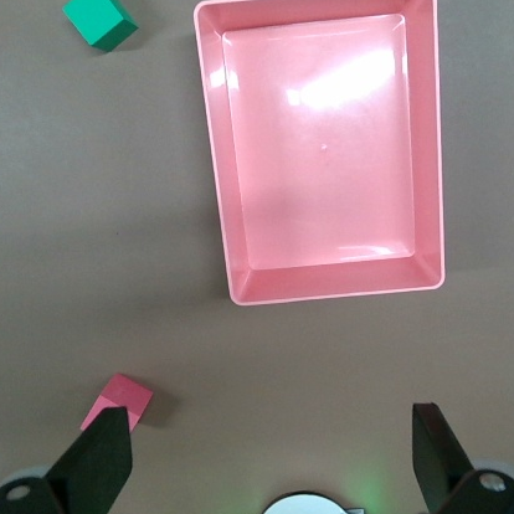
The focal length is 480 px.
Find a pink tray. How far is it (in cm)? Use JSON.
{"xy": [320, 78], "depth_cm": 57.9}
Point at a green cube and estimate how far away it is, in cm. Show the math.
Position in the image: (97, 14)
Opposite edges: (80, 33), (120, 1)
Size in pixels = sqrt((120 - 80)**2 + (33 - 1)**2) = 51 px
Real size ~ 5.7 cm
Depth = focal length * real size / size in pixels = 480 * 5.7 / 51 = 53.6 cm
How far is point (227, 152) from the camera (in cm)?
56.1
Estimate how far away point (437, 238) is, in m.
0.53
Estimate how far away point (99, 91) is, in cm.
58.4
